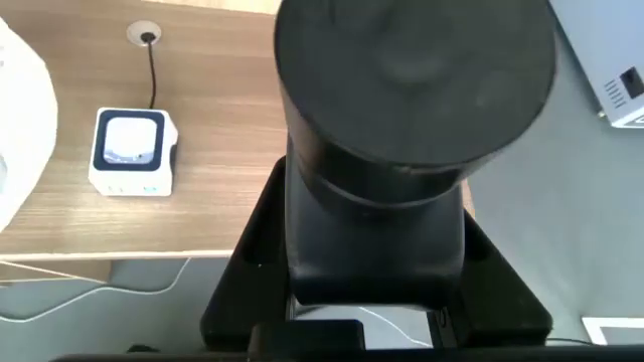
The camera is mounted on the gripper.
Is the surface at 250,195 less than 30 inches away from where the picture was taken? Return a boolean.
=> True
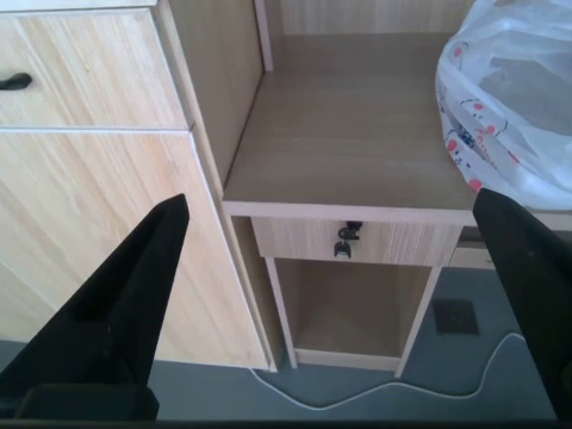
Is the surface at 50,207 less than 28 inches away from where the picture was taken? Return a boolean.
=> True
